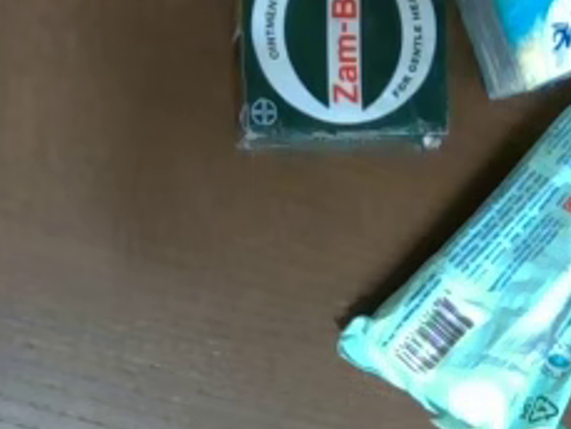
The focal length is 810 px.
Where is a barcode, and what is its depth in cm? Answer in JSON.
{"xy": [445, 327], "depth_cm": 24.4}
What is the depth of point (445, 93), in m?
0.243
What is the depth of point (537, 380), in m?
0.234
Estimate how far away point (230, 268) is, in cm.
26.0
